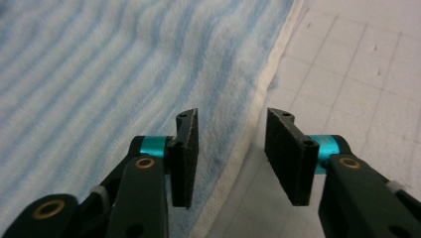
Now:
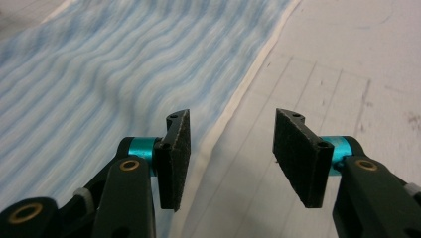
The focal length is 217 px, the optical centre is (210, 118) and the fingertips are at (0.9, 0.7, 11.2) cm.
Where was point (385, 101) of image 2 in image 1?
out of view
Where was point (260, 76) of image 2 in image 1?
[299, 39]
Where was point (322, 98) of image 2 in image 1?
[377, 67]
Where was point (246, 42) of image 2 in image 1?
out of view
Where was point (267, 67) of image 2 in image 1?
[307, 29]
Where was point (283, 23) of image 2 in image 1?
out of view
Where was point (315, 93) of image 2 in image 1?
[368, 61]
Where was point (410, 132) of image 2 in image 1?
out of view
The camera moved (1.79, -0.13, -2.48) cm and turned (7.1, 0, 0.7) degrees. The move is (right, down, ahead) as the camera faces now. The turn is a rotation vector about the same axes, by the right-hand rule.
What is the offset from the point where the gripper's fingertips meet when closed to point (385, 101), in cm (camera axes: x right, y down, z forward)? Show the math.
Same point in image 1: out of view, so can't triangulate
Depth: about 14.6 cm
Right of the camera: about 12.0 cm
Down from the camera: about -1.2 cm
From the fingertips = (right, down, depth) - fingertips = (12.0, -1.2, 14.6) - (0.9, 0.7, 11.2) = (11.1, -1.9, 3.4) cm
Would closing now pinch that exact spot? no
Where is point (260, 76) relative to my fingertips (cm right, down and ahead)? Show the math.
Same point in image 1: (299, 39)
Lens distortion: small
Without the rotation = (299, 39) rotated by (-7.1, 0, -0.7) degrees = (295, 67)
Parallax in x = 295 - 260 = 35 px
Pixels from centre = 295 - 210 = 85 px
Depth = (focal length * move right - pixels from centre * move ahead) / parallax = (217 * 1.79 - 85 * (-2.48)) / 35 = (388.43 - (-210.8)) / 35 = 599.23 / 35 = 17.1 cm
Right of the camera = (x - centre x) * depth / focal length = (260 - 210) * 17.1 / 217 = 3.9 cm
Down from the camera = (y - centre y) * depth / focal length = (76 - 118) * 17.1 / 217 = -3.3 cm
From the fingertips = (right, down, depth) - fingertips = (3.9, -3.3, 17.1) - (0.9, 0.7, 11.2) = (3.0, -4.0, 5.9) cm
Would closing now pinch that exact spot? no
